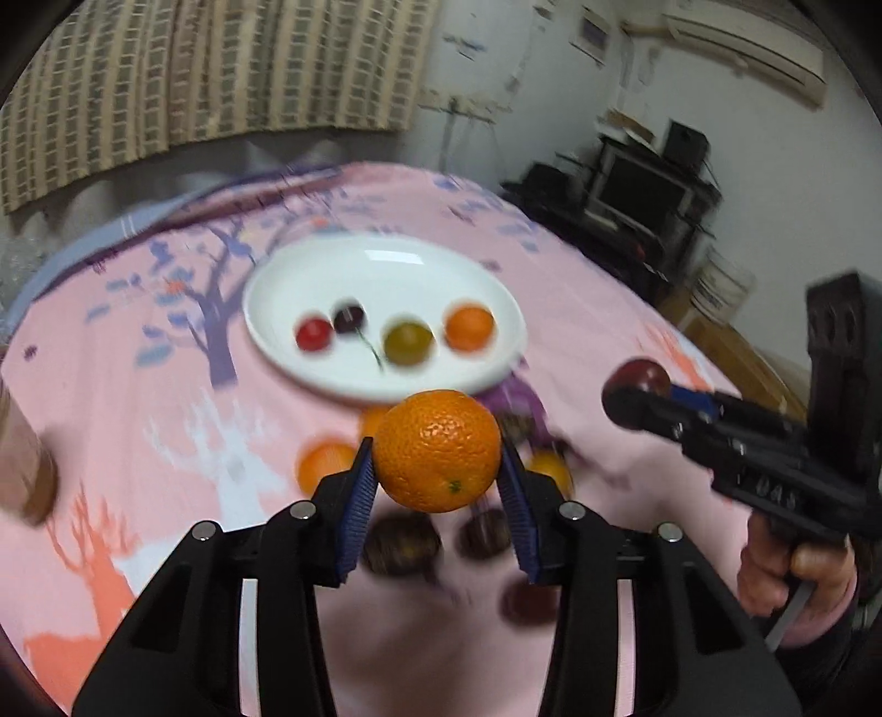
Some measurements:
What sign is the pink floral cloth at (166, 422)'s horizontal offset from centre if leftward counts as positive, positive or negative?
Options: positive | negative
Answer:
positive
Which of the small red tomato at (313, 335) or the orange at (436, 444) could the wrist camera touch with a shorter straight move?
Options: the orange | the small red tomato
Answer:
the orange
The pink floral cloth at (166, 422) would fall on which page of a book spread, right or left, if the image is printed as-is?
Options: right | left
Answer:
left
Does a band rising from the image's bottom edge touch the orange at (436, 444) before it touches the small red tomato at (313, 335)?
Options: no | yes
Answer:
yes
